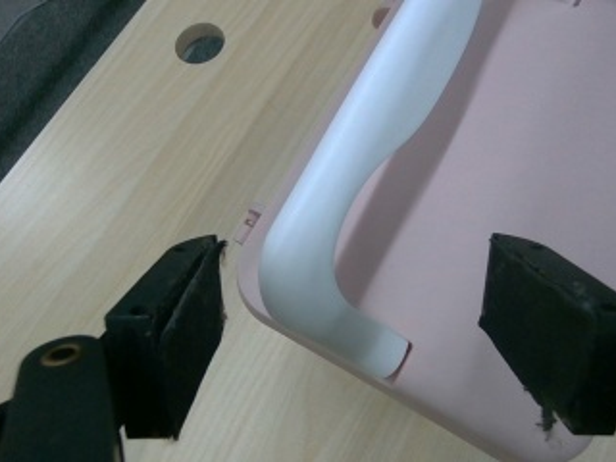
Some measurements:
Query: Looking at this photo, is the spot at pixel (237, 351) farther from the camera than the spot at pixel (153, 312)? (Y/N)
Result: Y
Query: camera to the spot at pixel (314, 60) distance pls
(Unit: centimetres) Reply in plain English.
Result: Estimated at 38.9 centimeters.
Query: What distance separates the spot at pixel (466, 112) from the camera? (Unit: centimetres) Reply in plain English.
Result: It's about 17.3 centimeters away.
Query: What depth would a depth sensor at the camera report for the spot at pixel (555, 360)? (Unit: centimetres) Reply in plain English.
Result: Roughly 7.5 centimeters.
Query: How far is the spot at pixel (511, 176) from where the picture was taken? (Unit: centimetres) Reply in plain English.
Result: Approximately 16.5 centimeters.
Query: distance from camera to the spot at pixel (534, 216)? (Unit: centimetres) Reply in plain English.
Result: About 16.1 centimeters from the camera.
